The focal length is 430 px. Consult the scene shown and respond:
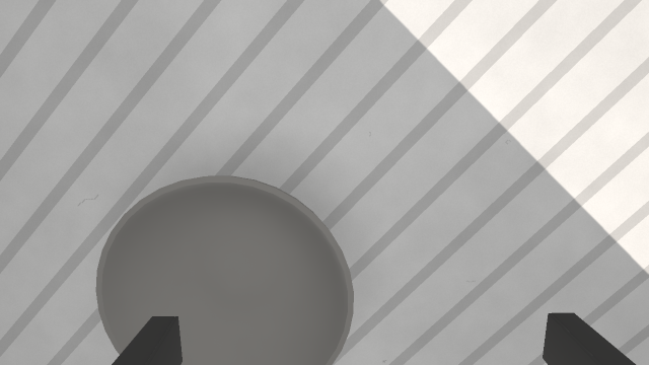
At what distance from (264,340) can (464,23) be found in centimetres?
21.5

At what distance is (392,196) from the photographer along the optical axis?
251 mm

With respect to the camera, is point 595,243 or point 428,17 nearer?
point 428,17

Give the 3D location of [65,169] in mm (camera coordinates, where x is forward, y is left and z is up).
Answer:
(251, 152, 7)

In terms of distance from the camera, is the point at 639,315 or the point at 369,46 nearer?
the point at 369,46

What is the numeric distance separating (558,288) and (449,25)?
6.75 inches

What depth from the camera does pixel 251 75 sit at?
23.7 cm

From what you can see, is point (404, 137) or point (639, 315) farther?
point (639, 315)

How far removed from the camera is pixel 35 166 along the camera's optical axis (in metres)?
0.250

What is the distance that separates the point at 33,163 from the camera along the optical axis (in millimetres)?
250

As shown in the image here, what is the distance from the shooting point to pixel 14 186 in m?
0.253

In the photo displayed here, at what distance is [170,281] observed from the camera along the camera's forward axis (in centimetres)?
25.6

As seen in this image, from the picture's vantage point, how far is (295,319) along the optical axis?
259mm

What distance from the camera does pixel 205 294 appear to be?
0.263 metres

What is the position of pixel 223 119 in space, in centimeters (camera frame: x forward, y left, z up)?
(24.2, 5.7, 3.6)

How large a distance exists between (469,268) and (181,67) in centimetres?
20.5

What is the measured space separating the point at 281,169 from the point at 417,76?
93 millimetres
